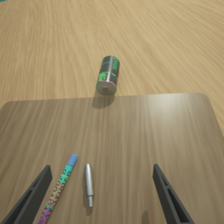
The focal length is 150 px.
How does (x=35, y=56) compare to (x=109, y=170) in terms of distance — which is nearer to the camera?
(x=109, y=170)

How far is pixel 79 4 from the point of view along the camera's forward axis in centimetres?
48.2

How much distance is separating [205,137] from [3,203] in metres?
0.26

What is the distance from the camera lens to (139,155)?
0.617ft

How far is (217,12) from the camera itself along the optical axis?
13.55 inches

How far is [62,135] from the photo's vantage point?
220mm

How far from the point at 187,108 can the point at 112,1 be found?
42.0 cm

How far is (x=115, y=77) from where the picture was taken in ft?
0.78

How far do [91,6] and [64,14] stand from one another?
0.275 feet

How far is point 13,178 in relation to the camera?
194 millimetres

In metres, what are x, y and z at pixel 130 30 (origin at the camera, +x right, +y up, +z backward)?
(0.042, 0.191, -0.355)

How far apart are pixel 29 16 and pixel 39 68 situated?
0.29m

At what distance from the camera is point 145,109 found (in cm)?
22.4

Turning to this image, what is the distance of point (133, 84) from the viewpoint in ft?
0.84

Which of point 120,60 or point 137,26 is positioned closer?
point 120,60

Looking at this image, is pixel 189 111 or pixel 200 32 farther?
pixel 200 32

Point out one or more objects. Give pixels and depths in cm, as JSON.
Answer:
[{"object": "battery", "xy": [108, 76], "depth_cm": 23.1}, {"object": "plug", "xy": [89, 185], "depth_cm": 16.7}, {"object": "pen", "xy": [57, 190], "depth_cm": 17.1}]

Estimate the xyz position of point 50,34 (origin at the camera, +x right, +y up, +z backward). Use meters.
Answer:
(-0.161, 0.204, -0.399)
